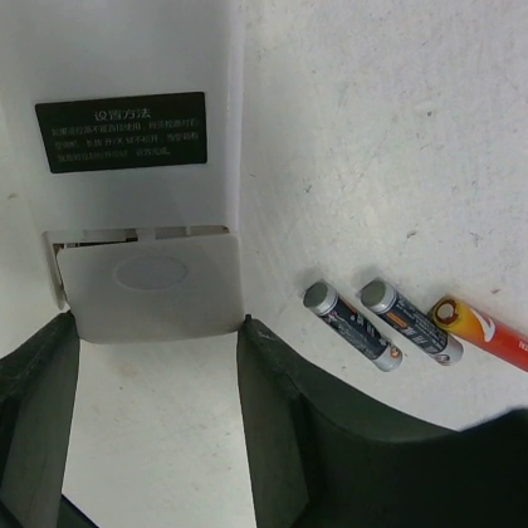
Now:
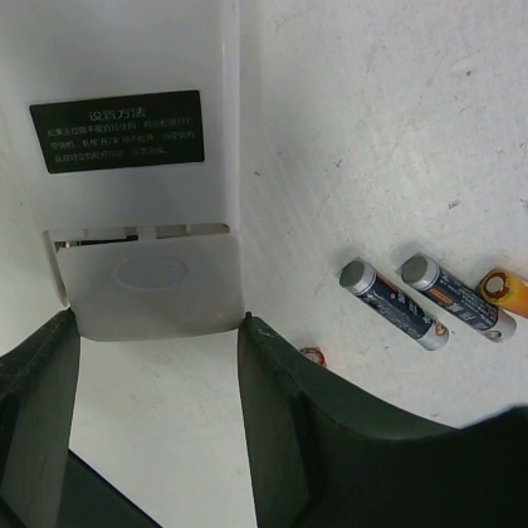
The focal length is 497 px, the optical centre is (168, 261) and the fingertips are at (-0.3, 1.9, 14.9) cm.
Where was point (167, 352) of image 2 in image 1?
[134, 365]
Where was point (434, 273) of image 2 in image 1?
[391, 297]
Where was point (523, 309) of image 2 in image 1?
[470, 335]
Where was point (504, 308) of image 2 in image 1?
[453, 333]
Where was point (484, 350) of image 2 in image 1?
[433, 372]
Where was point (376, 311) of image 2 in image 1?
[336, 331]
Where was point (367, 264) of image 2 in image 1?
[330, 286]
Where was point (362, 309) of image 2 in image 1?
[323, 330]
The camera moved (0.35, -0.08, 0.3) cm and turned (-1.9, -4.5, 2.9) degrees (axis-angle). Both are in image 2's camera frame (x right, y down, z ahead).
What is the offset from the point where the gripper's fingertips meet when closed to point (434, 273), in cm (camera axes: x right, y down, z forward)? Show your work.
In image 1: (391, 297)
Lens distortion: small
With the camera's turn undone = (391, 297) rotated by (1.9, 4.5, -2.9) degrees = (441, 269)
Parallax in x = 441 - 434 = 7 px, too small to triangulate
Estimated depth: about 14.2 cm
Right of the camera = (x - centre x) * depth / focal length = (434 - 168) * 14.2 / 497 = 7.6 cm
Down from the camera = (y - centre y) * depth / focal length = (273 - 261) * 14.2 / 497 = 0.3 cm
From the fingertips = (right, down, depth) - fingertips = (7.6, 0.3, 14.2) - (-0.3, 1.9, 14.9) = (7.9, -1.6, -0.7) cm
Is that point where the fingertips would close? no
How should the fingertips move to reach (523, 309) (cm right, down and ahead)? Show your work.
In image 1: (470, 335)
Lens distortion: small
With the camera's turn undone = (470, 335) rotated by (1.9, 4.5, -2.9) degrees = (528, 305)
Parallax in x = 528 - 523 = 5 px, too small to triangulate
Estimated depth: about 14.6 cm
Right of the camera: about 10.6 cm
Down from the camera: about 1.5 cm
From the fingertips = (right, down, depth) - fingertips = (10.6, 1.5, 14.6) - (-0.3, 1.9, 14.9) = (10.9, -0.4, -0.3) cm
Is that point where the fingertips would close? no
